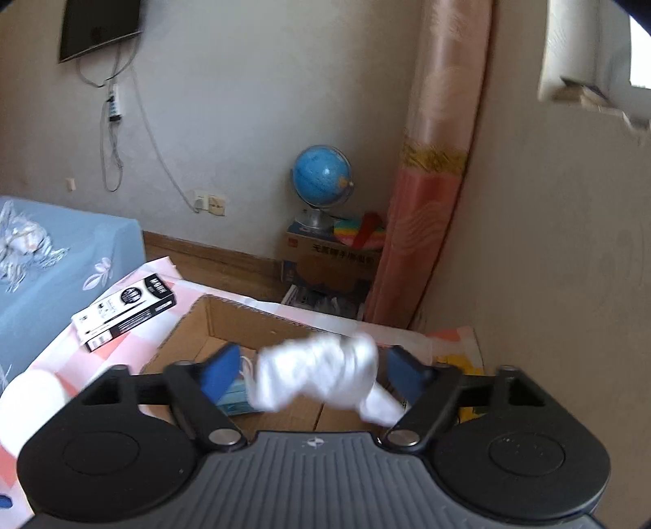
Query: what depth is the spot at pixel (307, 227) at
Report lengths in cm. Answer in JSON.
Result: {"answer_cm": 105.3}
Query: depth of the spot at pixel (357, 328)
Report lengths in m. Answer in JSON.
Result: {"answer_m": 0.409}
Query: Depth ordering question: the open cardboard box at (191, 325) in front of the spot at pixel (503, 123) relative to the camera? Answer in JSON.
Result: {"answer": true}
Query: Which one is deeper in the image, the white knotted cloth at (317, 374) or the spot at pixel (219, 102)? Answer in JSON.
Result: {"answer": "spot at pixel (219, 102)"}
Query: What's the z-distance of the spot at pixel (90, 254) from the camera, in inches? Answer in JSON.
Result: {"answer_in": 25.3}
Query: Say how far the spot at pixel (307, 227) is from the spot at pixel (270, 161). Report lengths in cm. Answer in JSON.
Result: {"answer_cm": 32.7}
